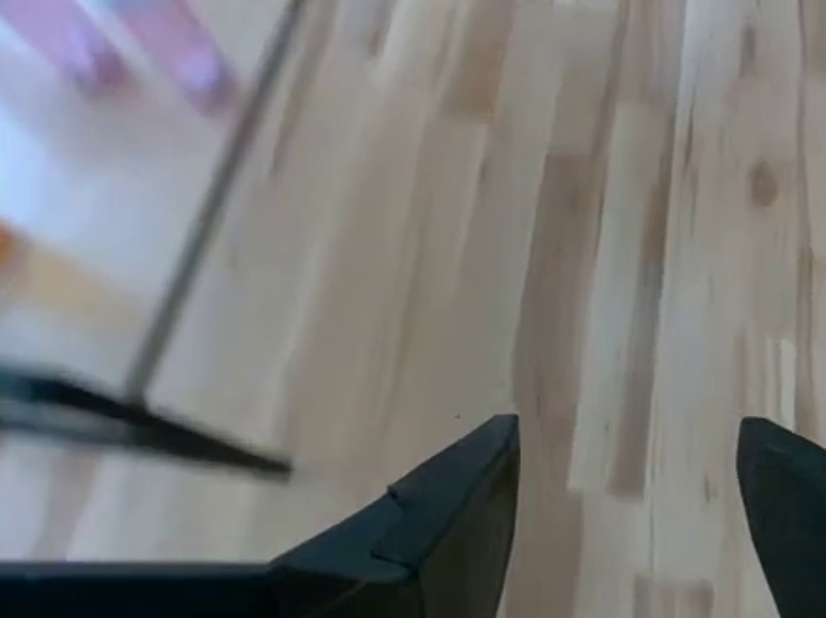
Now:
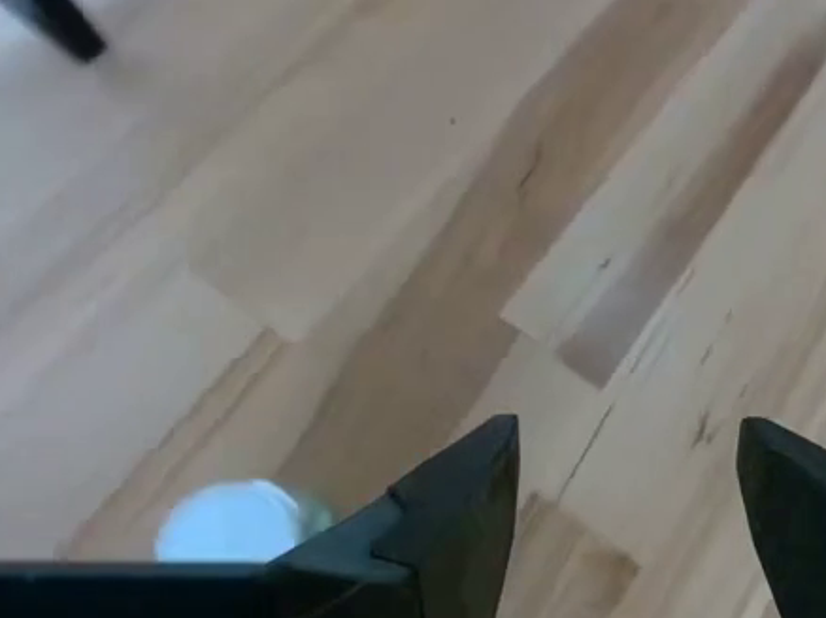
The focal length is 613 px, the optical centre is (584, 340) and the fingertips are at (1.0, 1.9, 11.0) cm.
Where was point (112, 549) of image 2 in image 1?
out of view
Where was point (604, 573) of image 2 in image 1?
[694, 607]
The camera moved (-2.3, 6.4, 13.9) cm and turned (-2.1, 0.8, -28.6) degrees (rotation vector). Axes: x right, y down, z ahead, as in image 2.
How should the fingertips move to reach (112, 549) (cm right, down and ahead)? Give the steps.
Match in image 1: out of view, so can't triangulate
Depth ≈ 16.8 cm
Right of the camera ≈ -13.1 cm
Down from the camera ≈ 5.8 cm
Offset = (right, down, depth) - fingertips = (-13.1, 5.8, 16.8) - (1.0, 1.9, 11.0) = (-14.1, 3.9, 5.8) cm
Between the fingers? no
